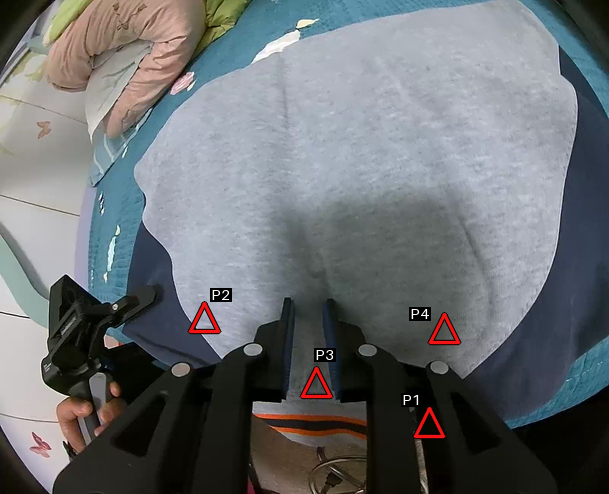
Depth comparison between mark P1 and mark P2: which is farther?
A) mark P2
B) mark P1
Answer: A
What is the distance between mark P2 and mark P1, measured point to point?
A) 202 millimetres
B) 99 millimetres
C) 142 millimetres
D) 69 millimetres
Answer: C
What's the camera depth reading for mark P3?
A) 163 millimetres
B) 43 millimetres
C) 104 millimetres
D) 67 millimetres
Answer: C
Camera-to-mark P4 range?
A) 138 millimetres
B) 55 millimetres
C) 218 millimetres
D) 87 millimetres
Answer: D
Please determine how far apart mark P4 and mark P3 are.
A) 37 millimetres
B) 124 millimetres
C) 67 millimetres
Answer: C
